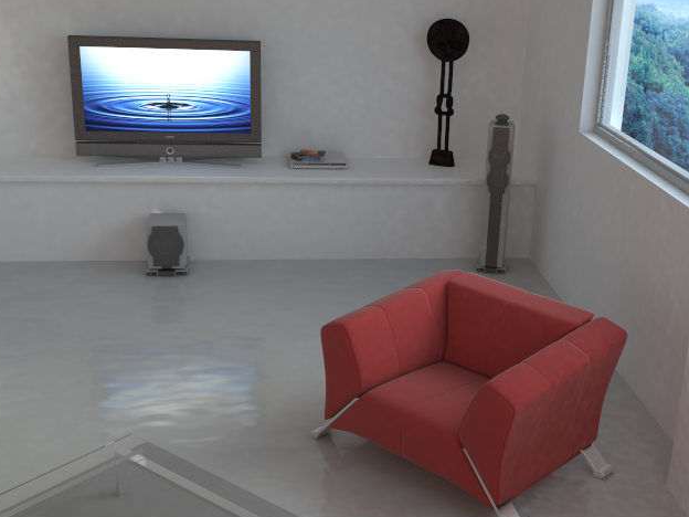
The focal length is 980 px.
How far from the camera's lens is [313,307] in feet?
21.6

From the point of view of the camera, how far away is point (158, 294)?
6.76m

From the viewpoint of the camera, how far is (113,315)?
21.0 feet

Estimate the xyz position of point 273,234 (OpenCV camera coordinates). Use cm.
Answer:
(-53, -18, 742)

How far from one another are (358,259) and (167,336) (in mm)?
1921

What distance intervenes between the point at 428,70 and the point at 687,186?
314 centimetres

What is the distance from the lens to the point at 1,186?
7.14 metres

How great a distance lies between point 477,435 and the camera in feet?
13.5

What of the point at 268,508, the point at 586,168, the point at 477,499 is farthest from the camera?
the point at 586,168

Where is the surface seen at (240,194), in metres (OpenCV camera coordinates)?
(-0.76, -0.47, 7.30)

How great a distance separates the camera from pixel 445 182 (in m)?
7.34

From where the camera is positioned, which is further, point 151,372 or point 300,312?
point 300,312

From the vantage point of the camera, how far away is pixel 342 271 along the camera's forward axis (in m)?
7.27

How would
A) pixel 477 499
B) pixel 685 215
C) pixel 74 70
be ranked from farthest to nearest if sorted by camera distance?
pixel 74 70
pixel 685 215
pixel 477 499

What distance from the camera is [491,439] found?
404 cm

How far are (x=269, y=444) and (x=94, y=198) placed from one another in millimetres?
3056

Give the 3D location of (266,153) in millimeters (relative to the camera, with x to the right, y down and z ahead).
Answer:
(-608, -831, 7824)

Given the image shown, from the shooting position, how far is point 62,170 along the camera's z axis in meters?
7.25

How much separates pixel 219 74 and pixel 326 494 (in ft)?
12.7

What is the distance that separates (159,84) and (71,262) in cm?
145

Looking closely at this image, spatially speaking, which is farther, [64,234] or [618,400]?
[64,234]

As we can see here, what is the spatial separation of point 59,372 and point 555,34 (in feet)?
13.2

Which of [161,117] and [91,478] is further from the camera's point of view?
[161,117]
